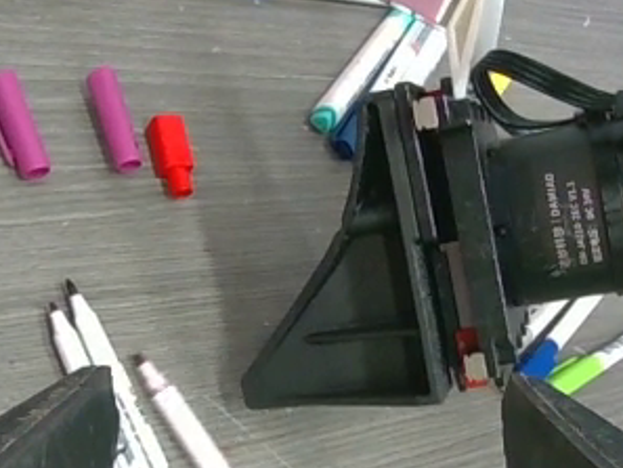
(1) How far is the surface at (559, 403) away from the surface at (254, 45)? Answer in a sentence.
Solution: In the real scene, the surface at (559, 403) and the surface at (254, 45) are separated by 30.6 cm, point to point.
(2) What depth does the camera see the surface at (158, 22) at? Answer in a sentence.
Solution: The depth at the surface at (158, 22) is 37.4 cm.
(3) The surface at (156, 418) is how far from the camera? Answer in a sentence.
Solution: The surface at (156, 418) sits 29.6 cm from the camera.
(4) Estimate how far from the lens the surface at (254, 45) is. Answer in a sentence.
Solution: The depth at the surface at (254, 45) is 39.8 cm.
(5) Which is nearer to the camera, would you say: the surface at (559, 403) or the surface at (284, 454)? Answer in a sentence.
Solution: When the surface at (559, 403) and the surface at (284, 454) are compared by distance to the camera, the closer is the surface at (559, 403).
